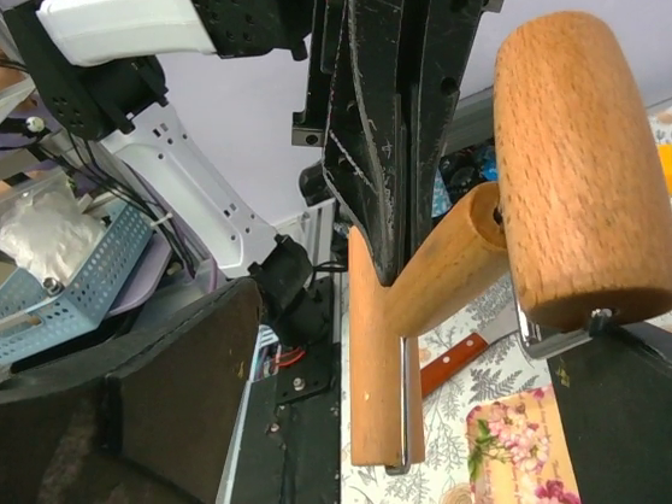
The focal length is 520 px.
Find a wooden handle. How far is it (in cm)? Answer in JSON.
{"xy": [595, 259], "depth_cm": 8.0}
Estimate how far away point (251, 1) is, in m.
0.30
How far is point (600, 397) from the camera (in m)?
0.10
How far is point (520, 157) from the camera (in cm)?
9.4
